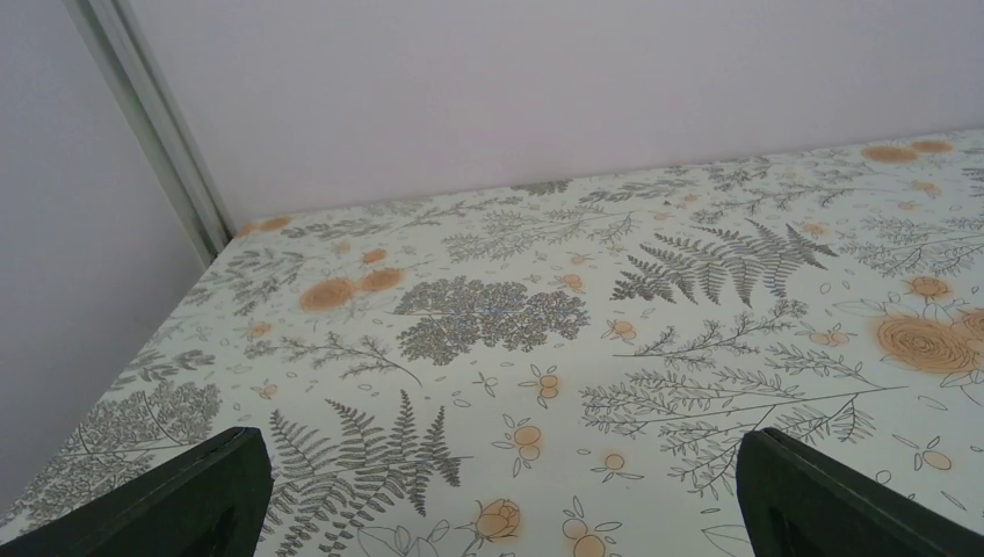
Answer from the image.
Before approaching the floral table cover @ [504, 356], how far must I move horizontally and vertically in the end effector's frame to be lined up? Right 0.002 metres, down 0.094 metres.
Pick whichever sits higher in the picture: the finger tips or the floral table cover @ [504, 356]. The floral table cover @ [504, 356].
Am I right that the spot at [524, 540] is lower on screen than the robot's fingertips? Yes.
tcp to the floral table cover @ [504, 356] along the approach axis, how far 0.174 metres.
